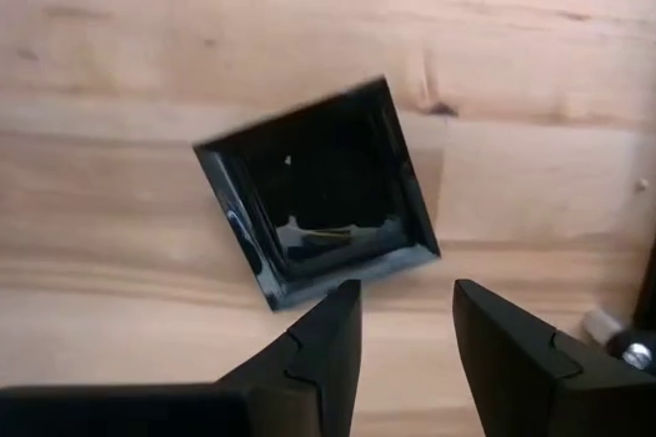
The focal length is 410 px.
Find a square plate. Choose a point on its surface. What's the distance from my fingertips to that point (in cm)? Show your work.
Where the fingertips would meet: at (414, 294), depth ~ 10.9 cm
Square plate: at (318, 194), depth ~ 14.2 cm
Ahead = object depth - fingertip depth = 14.2 - 10.9 = 3.3 cm
Right of the fingertips ~ -3.1 cm
Down from the fingertips ~ -2.9 cm
Distance = sqrt(ahead**2 + right**2 + down**2) = sqrt(3.3**2 + (-3.1)**2 + (-2.9)**2) = 5.4 cm
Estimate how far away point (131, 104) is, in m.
0.135
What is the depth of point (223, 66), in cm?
13.3
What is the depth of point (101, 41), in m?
0.129
